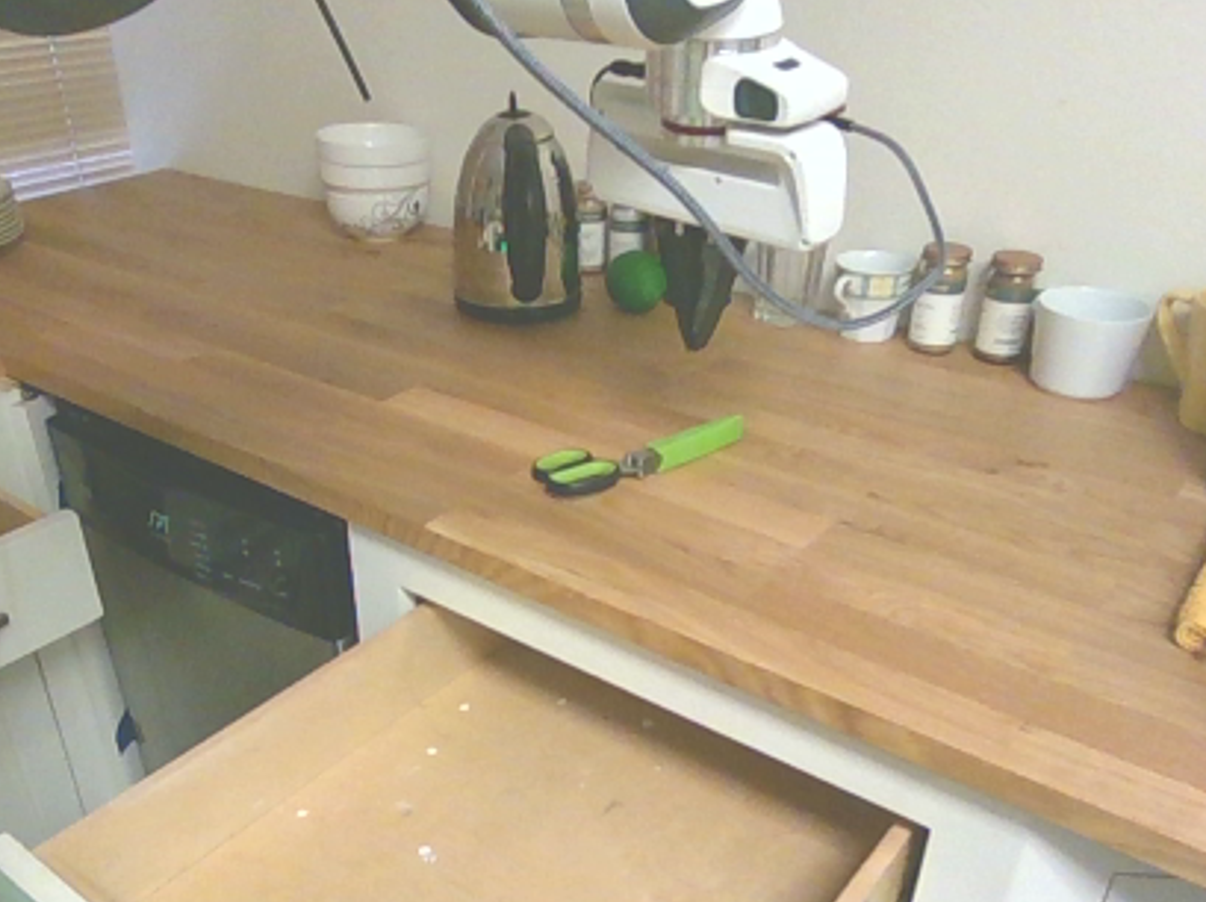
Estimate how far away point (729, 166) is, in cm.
75.7
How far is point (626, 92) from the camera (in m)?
0.797
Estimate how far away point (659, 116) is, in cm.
77.7
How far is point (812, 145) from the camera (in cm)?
70.3
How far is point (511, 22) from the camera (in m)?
0.692
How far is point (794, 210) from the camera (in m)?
0.733
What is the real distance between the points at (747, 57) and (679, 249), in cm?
14.6
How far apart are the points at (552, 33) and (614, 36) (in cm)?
4.8
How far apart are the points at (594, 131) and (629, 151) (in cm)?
3.4
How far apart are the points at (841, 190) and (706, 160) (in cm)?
9.4
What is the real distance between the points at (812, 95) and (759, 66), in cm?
3.8
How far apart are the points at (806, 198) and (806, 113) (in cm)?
5.0
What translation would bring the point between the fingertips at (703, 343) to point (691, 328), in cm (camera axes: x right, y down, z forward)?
-1.1, -0.8, -1.2
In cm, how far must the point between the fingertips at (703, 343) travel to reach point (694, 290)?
4.6
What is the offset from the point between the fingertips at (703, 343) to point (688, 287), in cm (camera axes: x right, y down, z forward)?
-1.5, -3.5, -2.8
